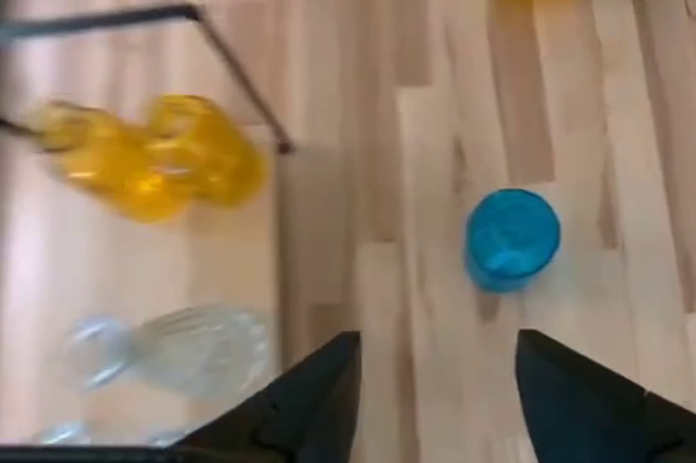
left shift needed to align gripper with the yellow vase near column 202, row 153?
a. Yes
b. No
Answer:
a
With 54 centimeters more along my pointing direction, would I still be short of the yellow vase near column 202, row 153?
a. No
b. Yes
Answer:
a
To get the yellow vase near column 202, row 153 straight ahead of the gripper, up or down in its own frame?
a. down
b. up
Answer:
b
